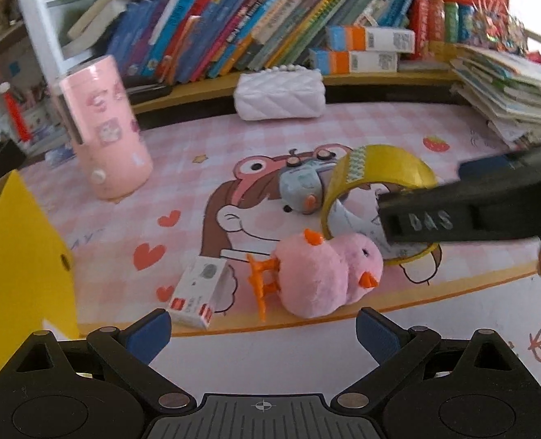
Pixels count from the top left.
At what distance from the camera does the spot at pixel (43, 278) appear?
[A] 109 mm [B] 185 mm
B
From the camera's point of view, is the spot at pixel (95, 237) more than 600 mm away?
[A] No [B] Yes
A
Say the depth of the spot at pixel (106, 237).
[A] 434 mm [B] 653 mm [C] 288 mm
C
